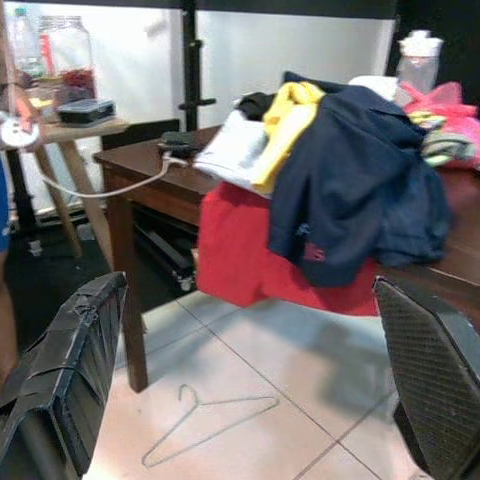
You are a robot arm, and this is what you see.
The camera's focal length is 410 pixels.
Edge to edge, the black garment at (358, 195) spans 18.7 centimeters.
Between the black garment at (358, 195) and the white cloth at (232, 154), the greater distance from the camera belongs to the white cloth.
